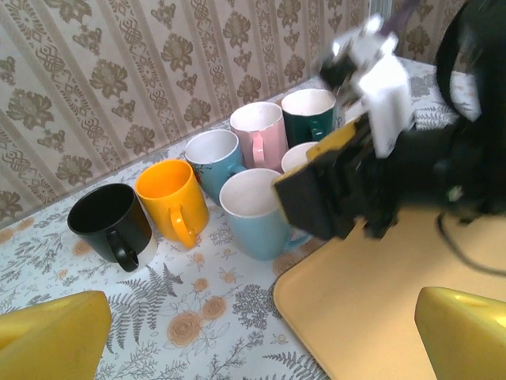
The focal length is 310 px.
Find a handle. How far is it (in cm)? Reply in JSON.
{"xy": [125, 255], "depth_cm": 35.7}
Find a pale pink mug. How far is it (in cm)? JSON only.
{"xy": [257, 122], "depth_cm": 49.9}
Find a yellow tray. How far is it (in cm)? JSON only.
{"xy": [346, 300], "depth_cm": 35.0}
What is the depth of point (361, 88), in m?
0.179
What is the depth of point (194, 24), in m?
0.601
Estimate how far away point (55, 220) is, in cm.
54.5
